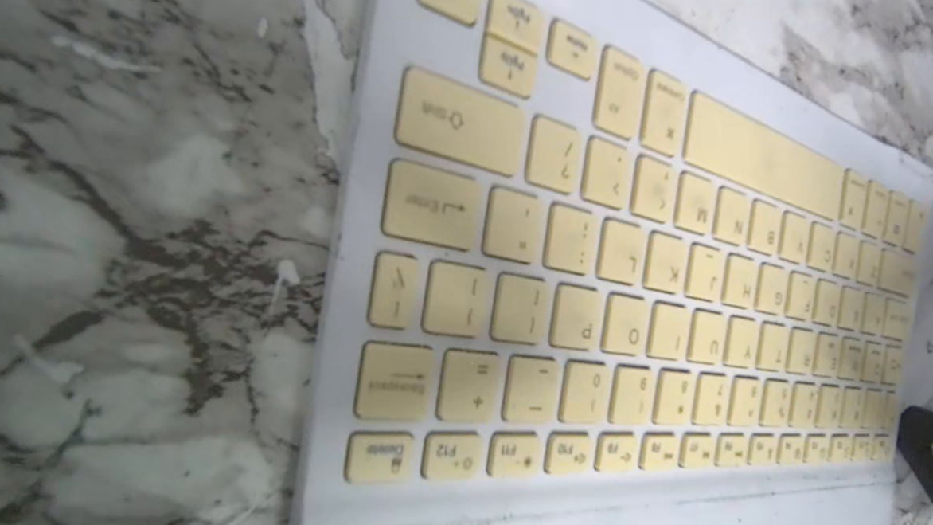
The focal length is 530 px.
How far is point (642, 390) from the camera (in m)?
0.141
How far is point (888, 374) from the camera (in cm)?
21.4
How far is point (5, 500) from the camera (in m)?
0.079
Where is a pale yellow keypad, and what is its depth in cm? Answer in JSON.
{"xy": [396, 270], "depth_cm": 10.6}
